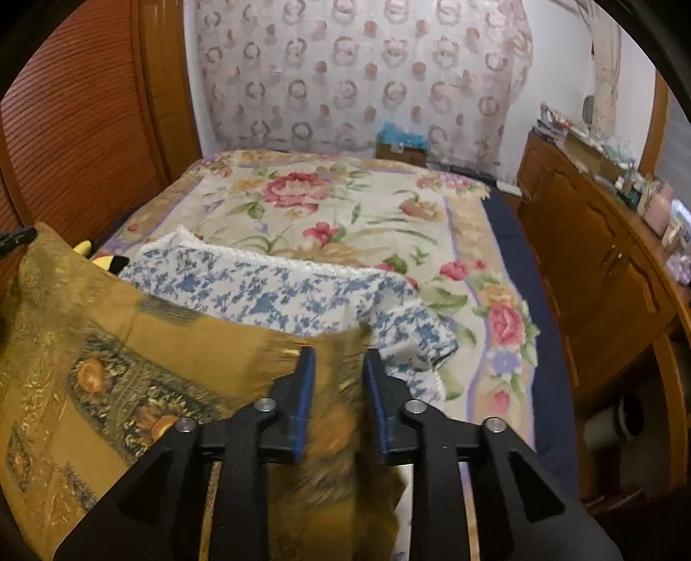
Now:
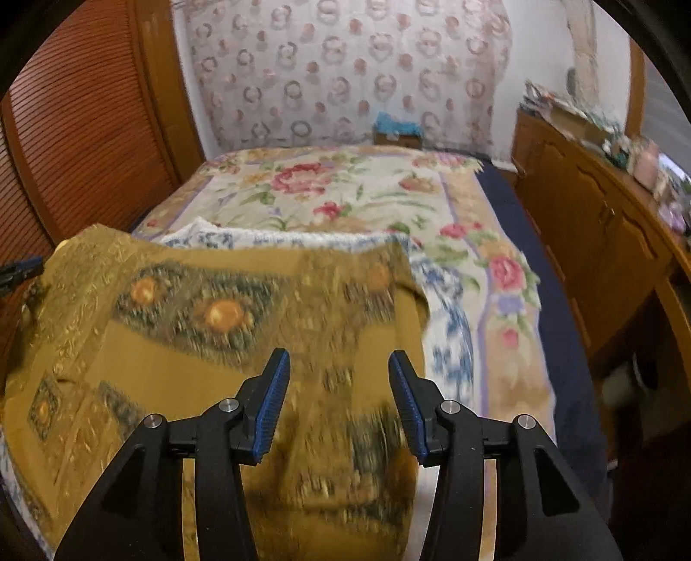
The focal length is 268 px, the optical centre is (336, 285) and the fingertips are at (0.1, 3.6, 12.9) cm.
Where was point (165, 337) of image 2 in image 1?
[114, 442]
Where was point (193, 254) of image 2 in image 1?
[143, 325]
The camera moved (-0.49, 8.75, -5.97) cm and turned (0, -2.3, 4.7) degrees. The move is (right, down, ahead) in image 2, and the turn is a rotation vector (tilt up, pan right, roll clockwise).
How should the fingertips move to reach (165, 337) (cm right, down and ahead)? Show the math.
Same point in image 1: (114, 442)
Lens distortion: too large to triangulate
Depth by eye ~ 19.8 cm
Right of the camera ~ -15.1 cm
Down from the camera ~ 4.5 cm
From the fingertips = (right, down, depth) - fingertips = (-15.1, 4.5, 19.8) - (0.1, 3.6, 12.9) = (-15.2, 0.9, 6.9) cm
Between the fingers? no
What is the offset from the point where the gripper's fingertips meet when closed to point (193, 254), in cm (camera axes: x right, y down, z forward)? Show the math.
Same point in image 1: (143, 325)
Lens distortion: too large to triangulate
Depth by eye ~ 26.5 cm
Right of the camera ~ -15.9 cm
Down from the camera ~ -3.5 cm
From the fingertips = (right, down, depth) - fingertips = (-15.9, -3.5, 26.5) - (0.1, 3.6, 12.9) = (-16.0, -7.1, 13.6) cm
Between the fingers? no
